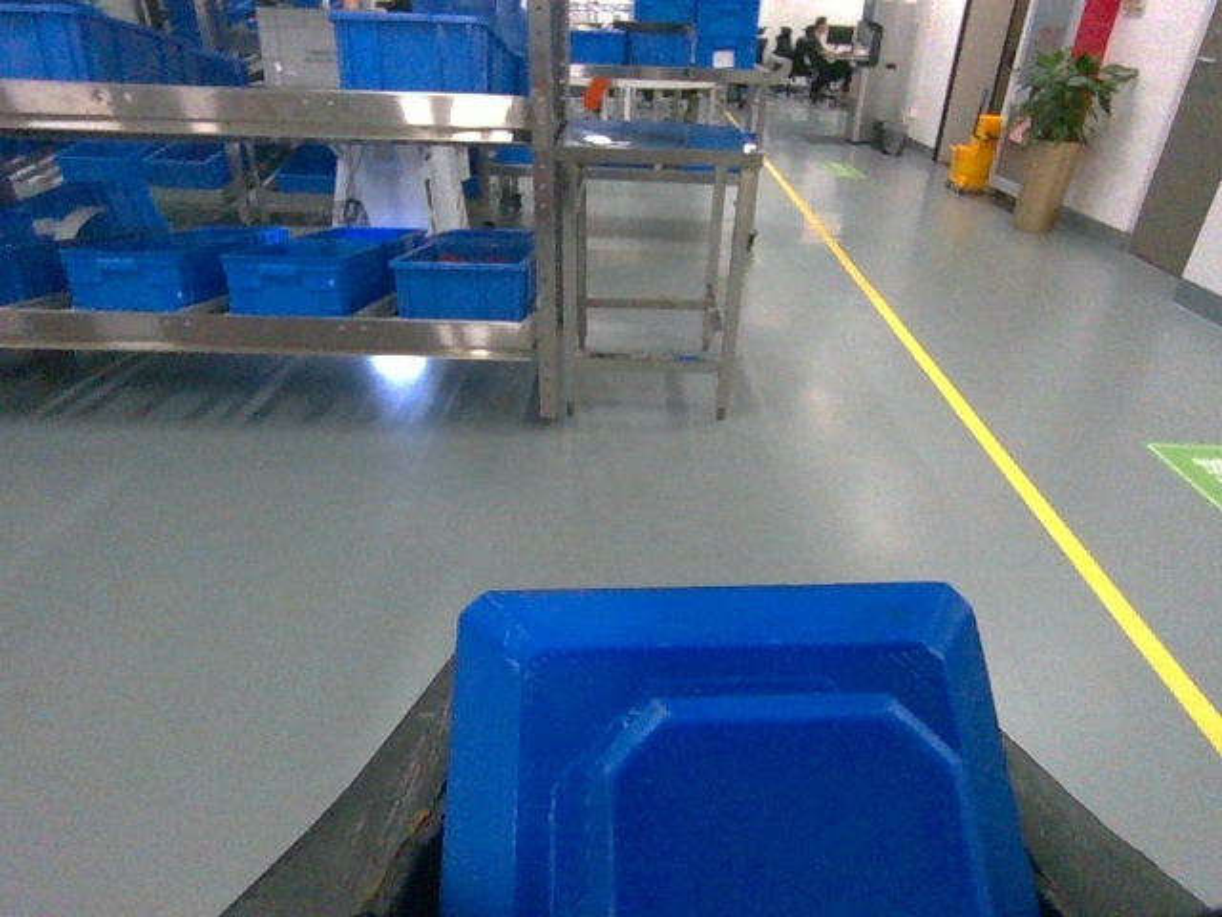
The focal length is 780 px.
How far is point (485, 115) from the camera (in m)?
1.752
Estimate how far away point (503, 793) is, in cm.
6.1
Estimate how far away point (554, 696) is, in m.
0.062
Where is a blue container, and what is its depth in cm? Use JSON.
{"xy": [757, 749], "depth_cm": 6.1}
